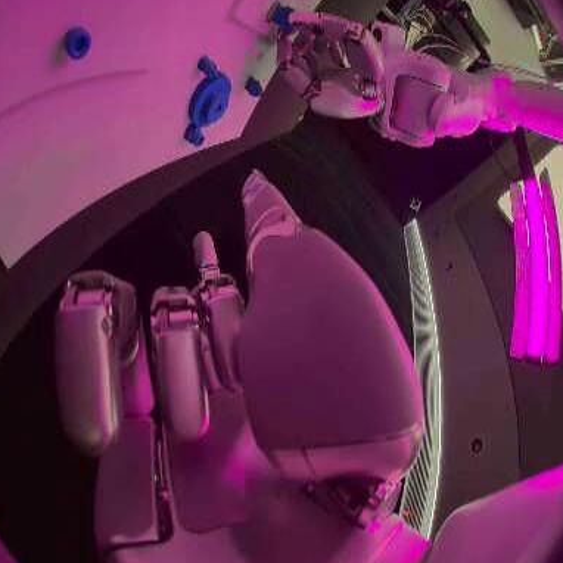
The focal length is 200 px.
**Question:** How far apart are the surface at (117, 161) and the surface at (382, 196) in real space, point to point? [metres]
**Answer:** 2.64 m

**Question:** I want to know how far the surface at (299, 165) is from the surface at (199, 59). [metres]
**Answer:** 1.35 m

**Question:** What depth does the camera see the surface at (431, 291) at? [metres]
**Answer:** 1.67 m

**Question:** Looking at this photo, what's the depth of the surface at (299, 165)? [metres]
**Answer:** 1.37 m

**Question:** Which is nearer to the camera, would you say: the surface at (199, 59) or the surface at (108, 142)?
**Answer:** The surface at (108, 142)

